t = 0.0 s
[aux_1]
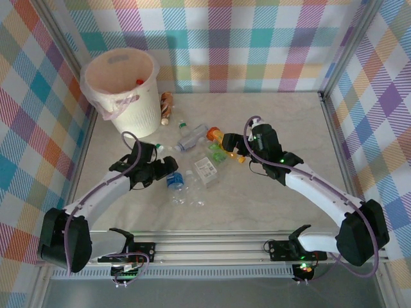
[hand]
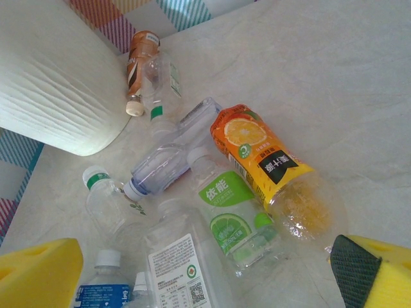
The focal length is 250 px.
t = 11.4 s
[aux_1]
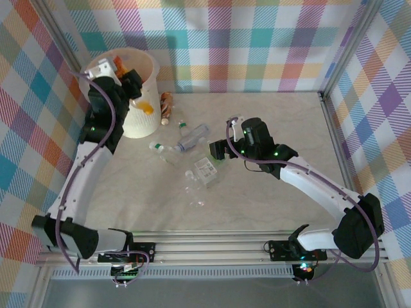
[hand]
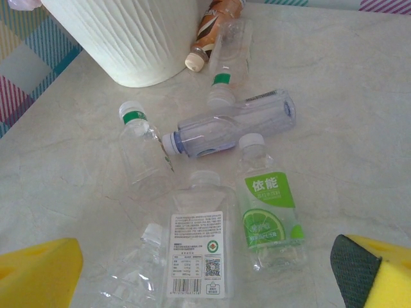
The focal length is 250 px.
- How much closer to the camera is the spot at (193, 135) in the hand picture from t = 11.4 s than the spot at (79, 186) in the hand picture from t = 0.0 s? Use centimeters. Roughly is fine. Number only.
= 16
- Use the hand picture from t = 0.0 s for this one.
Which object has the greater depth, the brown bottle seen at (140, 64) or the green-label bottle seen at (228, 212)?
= brown bottle
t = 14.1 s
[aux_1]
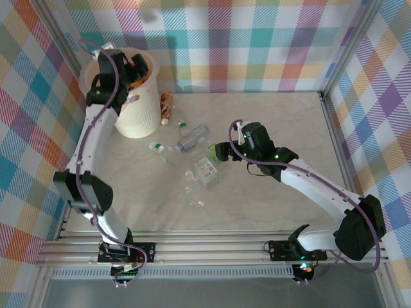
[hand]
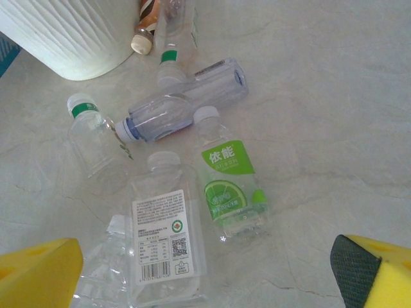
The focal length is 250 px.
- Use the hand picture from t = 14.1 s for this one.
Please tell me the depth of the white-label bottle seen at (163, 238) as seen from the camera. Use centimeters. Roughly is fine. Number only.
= 25
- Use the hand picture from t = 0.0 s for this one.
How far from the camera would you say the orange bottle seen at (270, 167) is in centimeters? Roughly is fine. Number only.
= 24
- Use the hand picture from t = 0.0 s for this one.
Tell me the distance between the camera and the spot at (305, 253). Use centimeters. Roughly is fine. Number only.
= 25
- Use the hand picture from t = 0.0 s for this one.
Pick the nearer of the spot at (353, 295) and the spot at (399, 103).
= spot at (353, 295)
